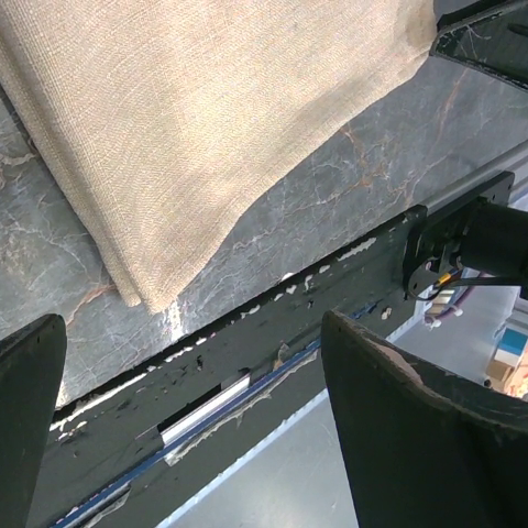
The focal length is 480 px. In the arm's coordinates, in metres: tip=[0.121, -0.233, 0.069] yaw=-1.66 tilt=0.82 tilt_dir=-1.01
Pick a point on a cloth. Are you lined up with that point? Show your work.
Cloth: at (180, 96)
Where the gripper would land if lowered straight down: (90, 263)
Offset right in the image ≈ 0.043 m
Offset up in the image ≈ 0.063 m
Image right, in the arm's axes = (cos(yaw), sin(yaw)) = (cos(-1.66), sin(-1.66)) = (-0.089, -0.996)
Image up, in the arm's axes = (-sin(yaw), cos(yaw)) = (0.996, -0.089)
Move = offset right * image right + offset up * image up = 0.043 * (-0.089, -0.996) + 0.063 * (0.996, -0.089) = (0.059, -0.048) m
New position = tip + move = (0.121, -0.233) + (0.059, -0.048) = (0.180, -0.281) m
Length of the move = sqrt(0.059^2 + (-0.048)^2) = 0.076 m
Lined up (within 0.02 m)? 0.076 >= 0.02, so no
